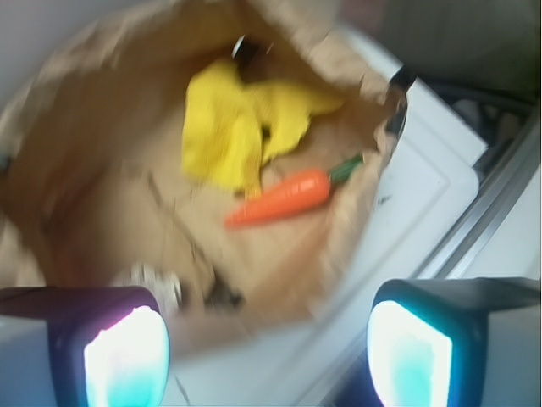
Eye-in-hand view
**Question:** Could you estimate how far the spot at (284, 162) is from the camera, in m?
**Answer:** 0.273 meters

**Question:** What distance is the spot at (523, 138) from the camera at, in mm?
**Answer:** 277 millimeters

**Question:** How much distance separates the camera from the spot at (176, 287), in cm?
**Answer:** 22.9 centimeters

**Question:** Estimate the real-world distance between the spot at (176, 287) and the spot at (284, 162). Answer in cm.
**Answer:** 15.1 centimeters

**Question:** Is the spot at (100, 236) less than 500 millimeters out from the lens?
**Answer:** yes

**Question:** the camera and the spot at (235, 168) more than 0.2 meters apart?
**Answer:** yes

